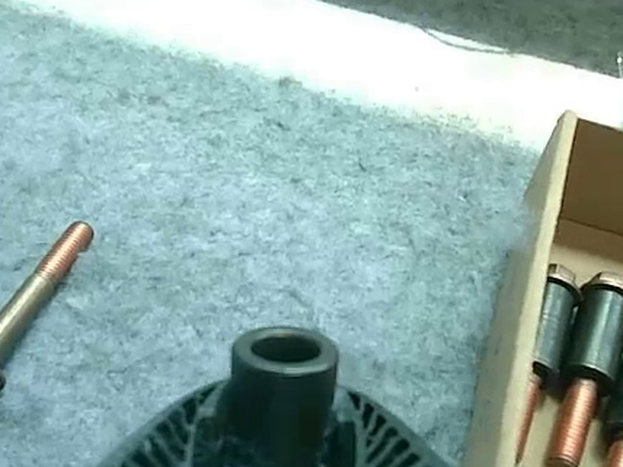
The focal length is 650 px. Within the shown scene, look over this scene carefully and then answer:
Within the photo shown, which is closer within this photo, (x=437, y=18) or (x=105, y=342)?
(x=105, y=342)

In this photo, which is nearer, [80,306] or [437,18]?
[80,306]

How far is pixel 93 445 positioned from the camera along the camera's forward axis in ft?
0.654

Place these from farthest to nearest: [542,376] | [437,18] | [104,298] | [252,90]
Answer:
1. [437,18]
2. [252,90]
3. [104,298]
4. [542,376]

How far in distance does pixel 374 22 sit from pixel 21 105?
18.3cm

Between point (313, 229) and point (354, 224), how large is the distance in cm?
1.7

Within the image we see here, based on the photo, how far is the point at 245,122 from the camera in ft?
0.985

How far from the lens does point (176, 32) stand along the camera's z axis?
0.340 meters

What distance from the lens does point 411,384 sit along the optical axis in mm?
220

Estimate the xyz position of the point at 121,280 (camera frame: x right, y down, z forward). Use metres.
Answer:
(-0.069, 0.017, 0.240)

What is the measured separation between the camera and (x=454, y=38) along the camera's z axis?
356mm

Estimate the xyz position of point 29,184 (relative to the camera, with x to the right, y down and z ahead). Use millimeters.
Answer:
(-113, -20, 267)

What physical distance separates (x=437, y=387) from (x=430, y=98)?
0.156m

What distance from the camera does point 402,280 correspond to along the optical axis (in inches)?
9.78

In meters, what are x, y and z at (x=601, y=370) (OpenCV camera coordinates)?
(0.093, 0.044, 0.208)

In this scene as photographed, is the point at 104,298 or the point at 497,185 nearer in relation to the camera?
the point at 104,298

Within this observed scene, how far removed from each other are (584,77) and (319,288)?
0.642 feet

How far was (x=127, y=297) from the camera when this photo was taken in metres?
0.235

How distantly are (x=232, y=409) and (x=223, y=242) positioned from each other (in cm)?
14.4

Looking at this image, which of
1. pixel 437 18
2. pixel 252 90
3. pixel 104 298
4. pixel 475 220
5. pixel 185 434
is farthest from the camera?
pixel 437 18

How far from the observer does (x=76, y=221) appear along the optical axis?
0.248m

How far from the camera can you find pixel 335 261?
252 millimetres

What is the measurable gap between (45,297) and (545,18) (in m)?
0.301
